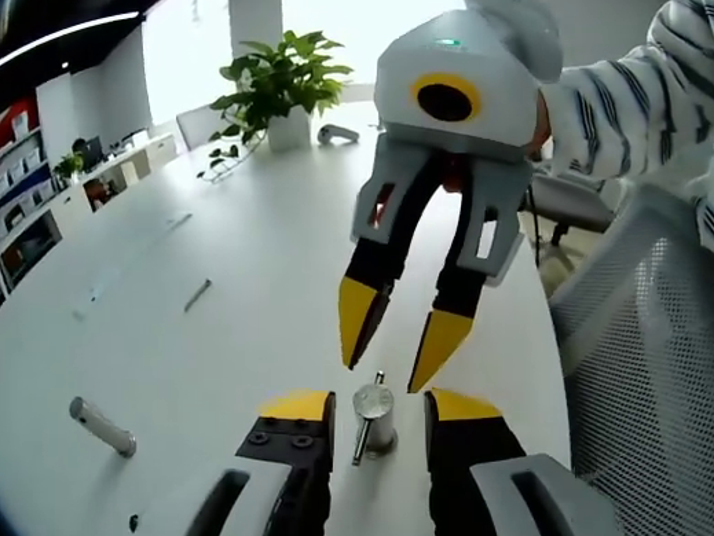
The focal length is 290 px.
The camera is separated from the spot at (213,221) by 44.5 cm.
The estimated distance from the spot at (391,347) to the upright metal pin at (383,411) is 10.8 cm.
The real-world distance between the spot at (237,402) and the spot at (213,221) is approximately 34.1 cm.
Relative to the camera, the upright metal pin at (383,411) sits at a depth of 12.4 cm.
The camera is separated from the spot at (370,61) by 192.4 cm.
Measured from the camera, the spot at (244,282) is 31.3 cm away.
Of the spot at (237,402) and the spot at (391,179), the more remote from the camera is the spot at (237,402).
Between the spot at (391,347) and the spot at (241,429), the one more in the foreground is the spot at (241,429).
